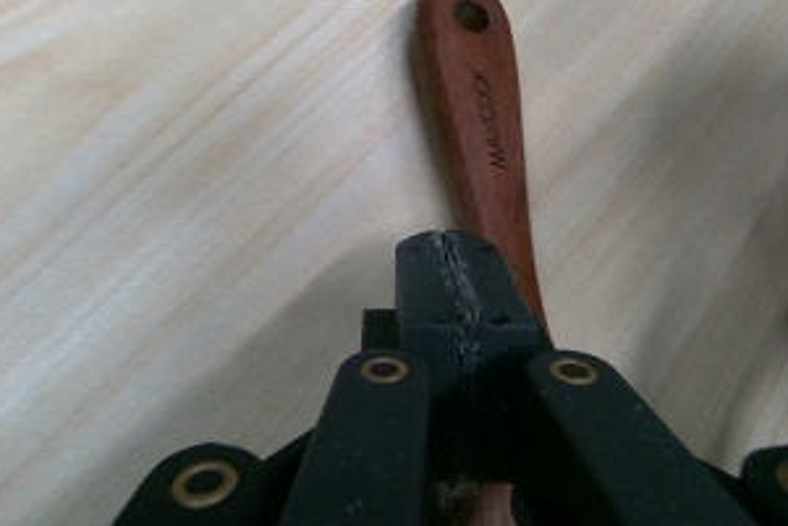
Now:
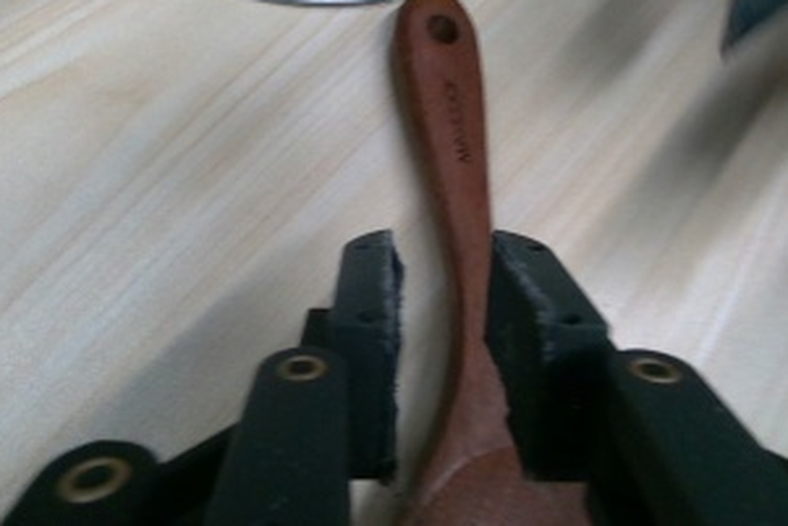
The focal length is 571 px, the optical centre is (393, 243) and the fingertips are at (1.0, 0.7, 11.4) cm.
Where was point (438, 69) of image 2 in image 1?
[466, 60]
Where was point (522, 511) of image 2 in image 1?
out of view
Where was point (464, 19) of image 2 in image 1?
[496, 6]
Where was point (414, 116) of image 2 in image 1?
[439, 113]
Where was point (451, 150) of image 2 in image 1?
[482, 153]
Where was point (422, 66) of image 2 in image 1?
[448, 57]
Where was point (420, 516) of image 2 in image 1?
out of view
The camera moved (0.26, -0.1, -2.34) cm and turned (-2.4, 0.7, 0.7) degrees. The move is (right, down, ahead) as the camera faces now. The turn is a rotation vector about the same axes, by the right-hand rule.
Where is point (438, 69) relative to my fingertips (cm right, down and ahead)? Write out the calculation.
In image 1: (466, 60)
Lens distortion: small
Corrected for the turn = (466, 60) rotated by (2.4, -0.7, -0.7) degrees = (458, 33)
Parallax in y = 33 - 69 = -36 px
Pixels from centre = 33 - 243 = -210 px
Depth = (focal length * move down - pixels from centre * move ahead) / parallax = (571 * (-0.1) - (-210) * (-2.34)) / (-36) = (-57.1 - 491.4) / (-36) = -548.5 / (-36) = 15.2 cm
Right of the camera = (x - centre x) * depth / focal length = (438 - 393) * 15.2 / 571 = 1.2 cm
Down from the camera = (y - centre y) * depth / focal length = (69 - 243) * 15.2 / 571 = -4.6 cm
From the fingertips = (right, down, depth) - fingertips = (1.2, -4.6, 15.2) - (1.0, 0.7, 11.4) = (0.2, -5.3, 3.8) cm
Would closing now pinch that exact spot? no
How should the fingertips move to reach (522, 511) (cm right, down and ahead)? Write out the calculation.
In image 1: out of view, so can't triangulate
Depth: about 11.7 cm
Right of the camera = (x - centre x) * depth / focal length = (522 - 393) * 11.7 / 571 = 2.6 cm
Down from the camera = (y - centre y) * depth / focal length = (511 - 243) * 11.7 / 571 = 5.5 cm
From the fingertips = (right, down, depth) - fingertips = (2.6, 5.5, 11.7) - (1.0, 0.7, 11.4) = (1.6, 4.8, 0.3) cm
Would closing now pinch that exact spot? no
